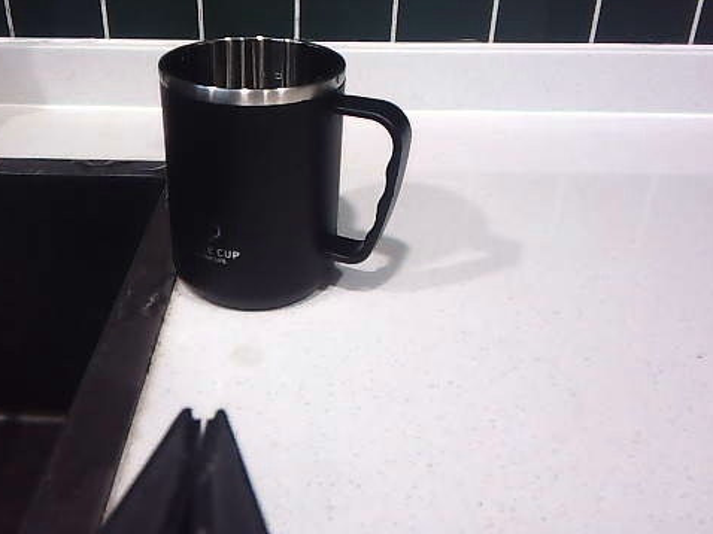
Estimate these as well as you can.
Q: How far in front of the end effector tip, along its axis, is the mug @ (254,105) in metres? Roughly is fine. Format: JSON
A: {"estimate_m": 0.19}
